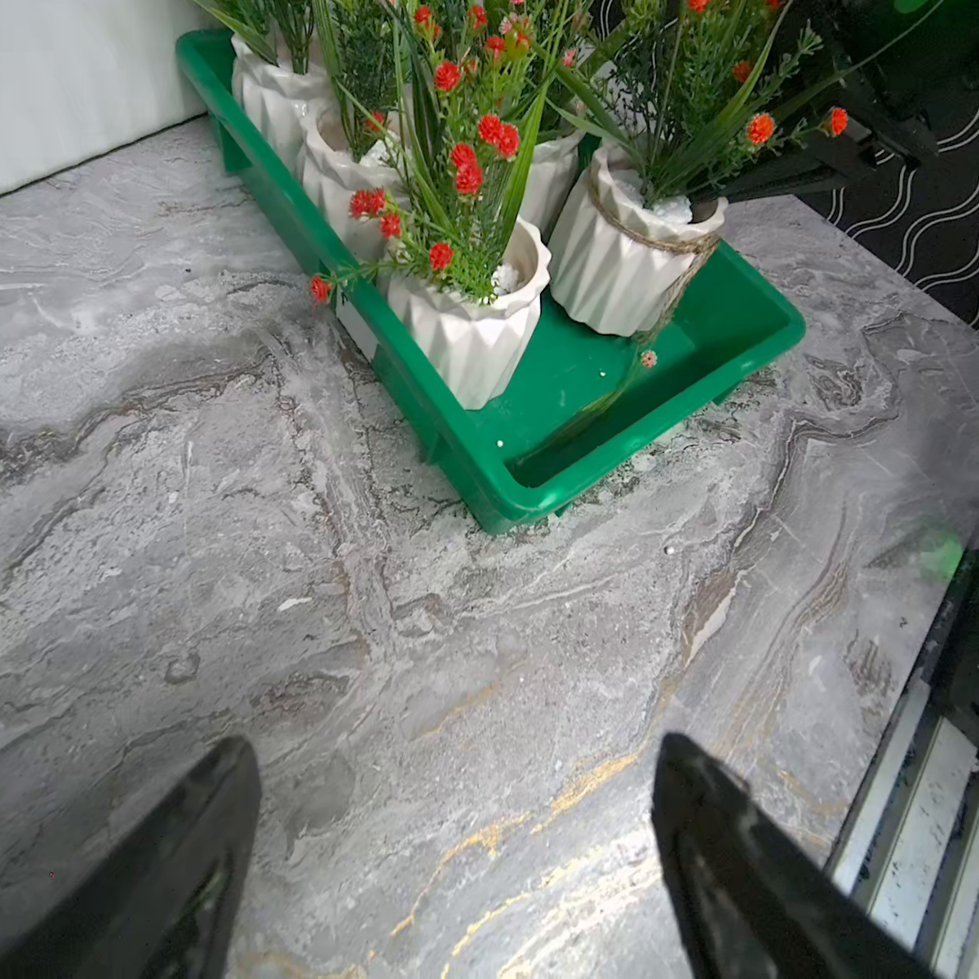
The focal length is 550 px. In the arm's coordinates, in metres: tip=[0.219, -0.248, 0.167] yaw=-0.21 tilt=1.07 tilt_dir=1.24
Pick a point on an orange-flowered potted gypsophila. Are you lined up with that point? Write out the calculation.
Orange-flowered potted gypsophila: pixel (468, 334)
Spot straight below the gripper: (380, 820)
Error right in the picture ≈ 0.022 m
Error up in the picture ≈ 0.190 m
Picture right, in the arm's axes = (cos(yaw), sin(yaw)) = (cos(-0.21), sin(-0.21)) = (0.978, -0.208)
Picture up, in the arm's axes = (-sin(yaw), cos(yaw)) = (0.208, 0.978)
Move = error right × picture right + error up × picture up = 0.022 × (0.978, -0.208) + 0.190 × (0.208, 0.978) = (0.061, 0.181) m
Target = tip + move = (0.219, -0.248) + (0.061, 0.181) = (0.280, -0.067) m
Length of the move = √(0.061² + 0.181²) = 0.191 m
Lined up (within 0.02 m)? 0.191 ≥ 0.02, so no
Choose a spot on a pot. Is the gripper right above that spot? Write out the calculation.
Pot: pixel (621, 273)
Spot straight below the gripper: (380, 820)
Error right in the picture ≈ 0.117 m
Error up in the picture ≈ 0.260 m
Picture right, in the arm's axes = (cos(yaw), sin(yaw)) = (cos(-0.21), sin(-0.21)) = (0.978, -0.208)
Picture up, in the arm's axes = (-sin(yaw), cos(yaw)) = (0.208, 0.978)
Move = error right × picture right + error up × picture up = 0.117 × (0.978, -0.208) + 0.260 × (0.208, 0.978) = (0.169, 0.230) m
Target = tip + move = (0.219, -0.248) + (0.169, 0.230) = (0.388, -0.018) m
Length of the move = √(0.169² + 0.230²) = 0.285 m
Lined up (within 0.02 m)? 0.285 ≥ 0.02, so no
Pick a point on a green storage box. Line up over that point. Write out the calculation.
Green storage box: pixel (735, 324)
Spot straight below the gripper: (380, 820)
Error right in the picture ≈ 0.212 m
Error up in the picture ≈ 0.265 m
Picture right, in the arm's axes = (cos(yaw), sin(yaw)) = (cos(-0.21), sin(-0.21)) = (0.978, -0.208)
Picture up, in the arm's axes = (-sin(yaw), cos(yaw)) = (0.208, 0.978)
Move = error right × picture right + error up × picture up = 0.212 × (0.978, -0.208) + 0.265 × (0.208, 0.978) = (0.262, 0.215) m
Target = tip + move = (0.219, -0.248) + (0.262, 0.215) = (0.481, -0.033) m
Length of the move = √(0.262² + 0.215²) = 0.339 m
Lined up before the move (within 0.02 m)? 0.339 ≥ 0.02, so no
